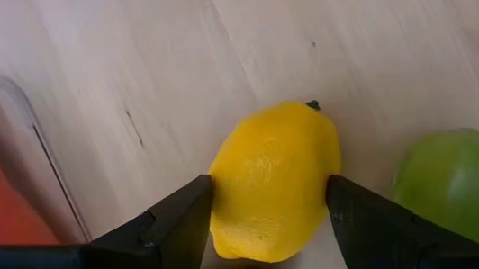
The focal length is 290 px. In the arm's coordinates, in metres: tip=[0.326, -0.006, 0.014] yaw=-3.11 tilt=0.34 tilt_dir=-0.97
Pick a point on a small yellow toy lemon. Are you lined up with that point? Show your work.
Small yellow toy lemon: at (274, 179)
Where the gripper would land: (274, 186)
Gap right in the picture ≈ 0.001 m
Gap up in the picture ≈ 0.005 m
Picture right, in the arm's axes = (cos(yaw), sin(yaw)) = (cos(-3.11), sin(-3.11)) = (-1.000, -0.032)
Picture up, in the arm's axes = (-sin(yaw), cos(yaw)) = (0.032, -1.000)
Move = gap right × picture right + gap up × picture up = 0.001 × (-1.000, -0.032) + 0.005 × (0.032, -1.000) = (-0.001, -0.005) m
Target = tip + move = (0.326, -0.006) + (-0.001, -0.005) = (0.325, -0.011) m
Distance to move = √((-0.001)² + (-0.005)²) = 0.005 m
Lined up (within 0.02 m)? 0.005 < 0.02, so yes
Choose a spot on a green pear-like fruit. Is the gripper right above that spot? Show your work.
Green pear-like fruit: at (470, 186)
Where the gripper would land: (274, 186)
Gap right in the picture ≈ 0.060 m
Gap up in the picture ≈ 0.005 m
Picture right, in the arm's axes = (cos(yaw), sin(yaw)) = (cos(-3.11), sin(-3.11)) = (-1.000, -0.032)
Picture up, in the arm's axes = (-sin(yaw), cos(yaw)) = (0.032, -1.000)
Move = gap right × picture right + gap up × picture up = 0.060 × (-1.000, -0.032) + 0.005 × (0.032, -1.000) = (-0.060, -0.007) m
Target = tip + move = (0.326, -0.006) + (-0.060, -0.007) = (0.266, -0.013) m
Distance to move = √((-0.060)² + (-0.007)²) = 0.060 m
Lined up (within 0.02 m)? 0.060 ≥ 0.02, so no
